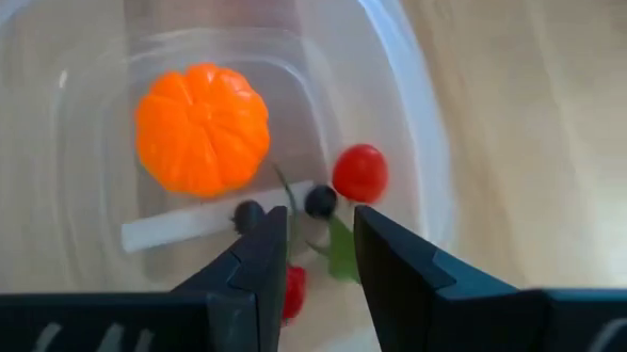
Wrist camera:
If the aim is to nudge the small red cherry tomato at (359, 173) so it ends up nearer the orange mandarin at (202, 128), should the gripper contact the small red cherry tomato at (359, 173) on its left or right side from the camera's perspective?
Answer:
right
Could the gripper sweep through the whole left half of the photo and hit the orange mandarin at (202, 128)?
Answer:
yes
